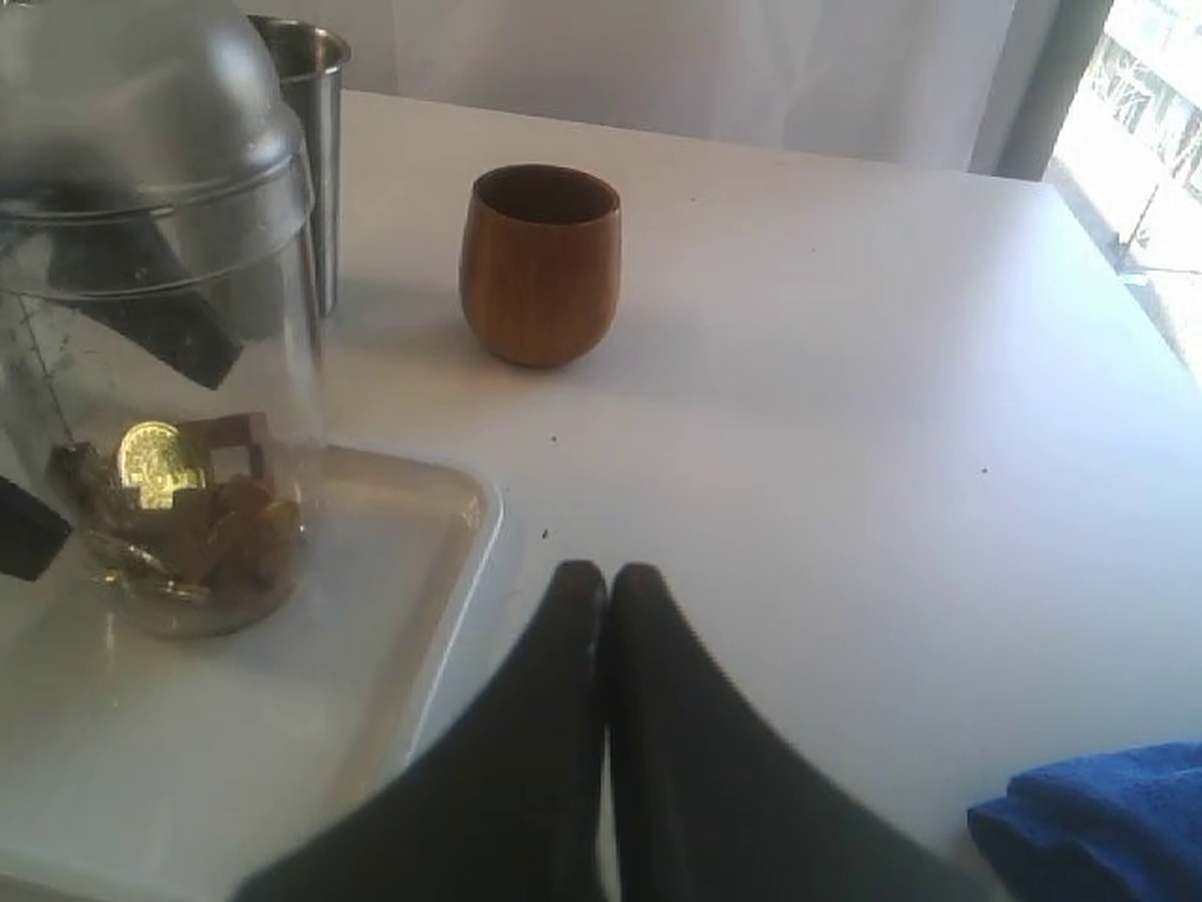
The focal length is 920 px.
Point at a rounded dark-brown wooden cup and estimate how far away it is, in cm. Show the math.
Pixel: (541, 264)
Opposite edges: (539, 164), (539, 367)
Size in the image = 367 − 164 = 203 px
Physical size ≈ 9.5 cm
Depth = focal length × physical size ÷ size in the image = 920 × 9.5 ÷ 203 = 43.1 cm
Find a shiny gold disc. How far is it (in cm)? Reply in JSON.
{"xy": [156, 461], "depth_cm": 26.3}
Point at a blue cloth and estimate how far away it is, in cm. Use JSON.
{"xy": [1099, 827], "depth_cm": 24.0}
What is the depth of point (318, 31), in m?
0.41
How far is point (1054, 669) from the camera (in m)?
0.32
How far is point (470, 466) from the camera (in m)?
0.37
